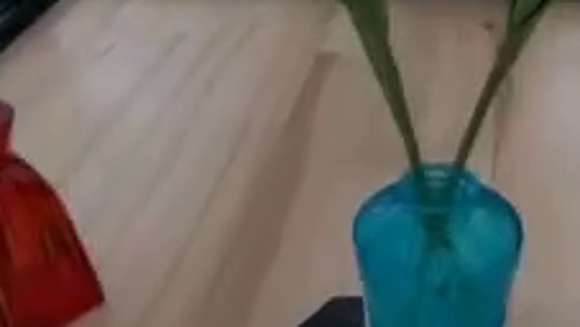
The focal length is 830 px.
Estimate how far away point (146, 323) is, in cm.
40.7
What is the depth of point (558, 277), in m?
0.428
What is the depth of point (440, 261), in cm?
33.1
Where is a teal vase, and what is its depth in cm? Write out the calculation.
Pixel: (435, 226)
Edge pixels: (361, 283), (512, 283)
Apparent size = 512 - 361 = 151 px
Physical size ~ 6.2 cm
Distance from the camera = focal length * physical size / apparent size = 830 * 6.2 / 151 = 34.1 cm
